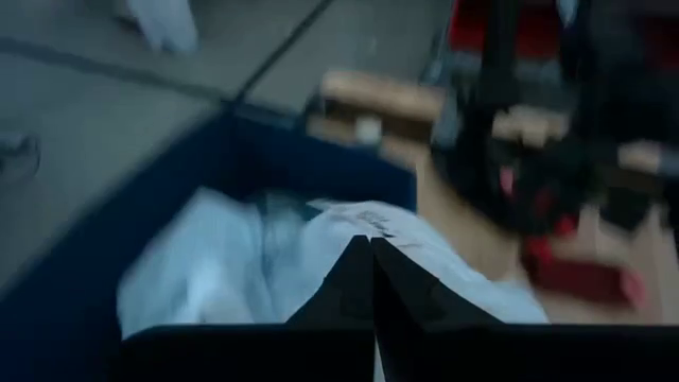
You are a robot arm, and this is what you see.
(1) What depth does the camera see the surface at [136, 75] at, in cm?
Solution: Relative to the camera, the surface at [136, 75] sits at a depth of 232.4 centimeters.
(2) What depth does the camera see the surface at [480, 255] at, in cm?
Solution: Relative to the camera, the surface at [480, 255] sits at a depth of 56.8 centimeters.
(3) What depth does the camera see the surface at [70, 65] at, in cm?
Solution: Relative to the camera, the surface at [70, 65] sits at a depth of 242.8 centimeters.
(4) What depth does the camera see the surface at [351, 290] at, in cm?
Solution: Relative to the camera, the surface at [351, 290] sits at a depth of 7.0 centimeters.
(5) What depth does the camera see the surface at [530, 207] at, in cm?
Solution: Relative to the camera, the surface at [530, 207] sits at a depth of 43.4 centimeters.
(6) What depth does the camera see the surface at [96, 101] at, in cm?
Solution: Relative to the camera, the surface at [96, 101] sits at a depth of 218.6 centimeters.
